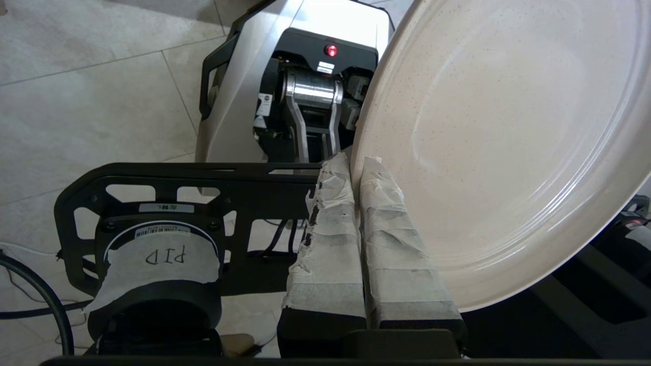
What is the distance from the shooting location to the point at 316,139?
90.2cm

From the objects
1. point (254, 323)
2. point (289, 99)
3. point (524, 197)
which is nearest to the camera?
point (524, 197)

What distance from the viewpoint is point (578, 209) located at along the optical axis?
189mm

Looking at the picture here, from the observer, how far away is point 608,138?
0.587 feet

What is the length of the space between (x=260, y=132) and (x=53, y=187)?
72.1cm

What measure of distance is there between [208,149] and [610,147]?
0.832m

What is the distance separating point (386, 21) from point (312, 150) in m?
0.380

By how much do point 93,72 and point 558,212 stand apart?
43.99 inches

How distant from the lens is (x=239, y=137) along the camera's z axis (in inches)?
34.34

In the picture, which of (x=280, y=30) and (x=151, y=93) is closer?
(x=280, y=30)

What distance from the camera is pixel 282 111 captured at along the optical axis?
3.070ft

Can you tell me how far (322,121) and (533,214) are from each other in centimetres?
78.4

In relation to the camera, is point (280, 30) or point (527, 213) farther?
point (280, 30)

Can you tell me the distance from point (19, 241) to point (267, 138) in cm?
95.3

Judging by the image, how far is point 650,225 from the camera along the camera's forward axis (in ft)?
1.623

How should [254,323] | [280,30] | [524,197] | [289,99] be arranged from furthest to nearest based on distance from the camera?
1. [254,323]
2. [289,99]
3. [280,30]
4. [524,197]

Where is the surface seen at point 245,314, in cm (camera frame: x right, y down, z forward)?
(-39.9, 63.8, 163.7)

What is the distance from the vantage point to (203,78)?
80.3 cm

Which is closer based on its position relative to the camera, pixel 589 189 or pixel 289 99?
pixel 589 189

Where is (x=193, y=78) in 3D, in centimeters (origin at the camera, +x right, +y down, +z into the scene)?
(-40.2, -33.0, 99.7)

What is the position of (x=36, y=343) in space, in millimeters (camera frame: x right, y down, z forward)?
(-1240, 673, 1403)

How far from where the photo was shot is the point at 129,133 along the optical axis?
1.031 metres

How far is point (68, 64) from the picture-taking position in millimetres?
887
